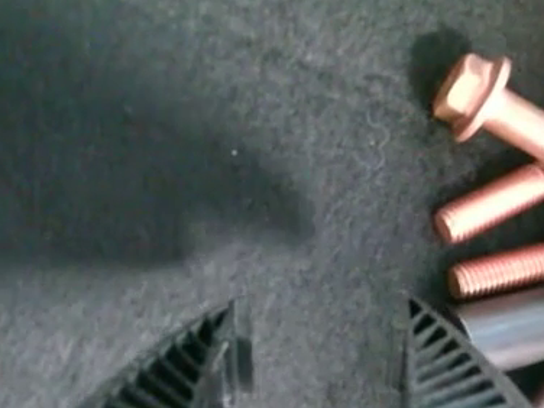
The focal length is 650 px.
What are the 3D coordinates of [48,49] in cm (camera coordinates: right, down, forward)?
(-4.5, -3.1, 13.9)

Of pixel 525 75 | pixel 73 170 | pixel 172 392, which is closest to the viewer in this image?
pixel 172 392

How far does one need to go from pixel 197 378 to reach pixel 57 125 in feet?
0.204

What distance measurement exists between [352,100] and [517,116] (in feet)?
0.125

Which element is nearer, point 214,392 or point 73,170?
point 214,392

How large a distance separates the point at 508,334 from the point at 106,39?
0.359 feet

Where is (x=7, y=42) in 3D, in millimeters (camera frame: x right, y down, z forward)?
(-52, -32, 137)

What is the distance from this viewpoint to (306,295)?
5.85 inches

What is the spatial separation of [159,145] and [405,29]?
64 mm

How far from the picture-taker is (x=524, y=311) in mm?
148

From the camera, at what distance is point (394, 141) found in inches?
6.09

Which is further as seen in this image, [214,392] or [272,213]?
[272,213]

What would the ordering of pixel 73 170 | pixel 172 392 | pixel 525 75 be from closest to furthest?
pixel 172 392 → pixel 73 170 → pixel 525 75

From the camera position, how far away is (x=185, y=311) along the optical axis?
0.143 meters

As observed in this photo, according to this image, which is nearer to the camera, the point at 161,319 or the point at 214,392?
the point at 214,392

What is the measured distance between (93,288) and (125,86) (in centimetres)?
4.3

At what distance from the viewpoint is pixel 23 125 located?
13.7 cm

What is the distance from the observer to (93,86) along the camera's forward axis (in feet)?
0.460

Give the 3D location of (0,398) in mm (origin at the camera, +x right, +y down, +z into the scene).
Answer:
(-54, 39, 134)

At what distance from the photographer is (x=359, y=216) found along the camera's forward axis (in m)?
0.152

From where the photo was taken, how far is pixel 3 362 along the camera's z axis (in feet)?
0.442

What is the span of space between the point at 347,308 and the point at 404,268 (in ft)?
0.056

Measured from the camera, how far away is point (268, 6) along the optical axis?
149 millimetres
